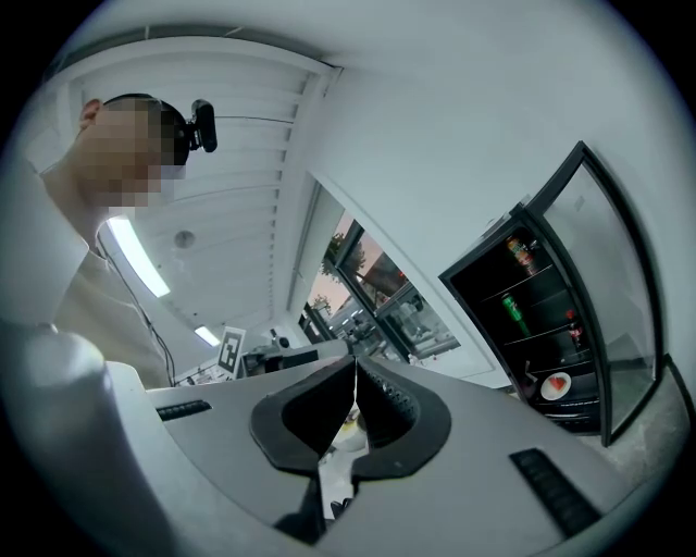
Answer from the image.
1. From the camera, how far is the point at (301,157)? No need to be exact.
Roughly 1.4 meters.
2. From the camera, how far is the point at (277,144)? No need to be exact.
Roughly 1.3 meters.
3. From the camera, how far is the point at (287,333)? No need to be exact.
Roughly 3.9 meters.
4. From the camera, how far is the point at (337,234)? No need to be exact.
Roughly 1.8 meters.
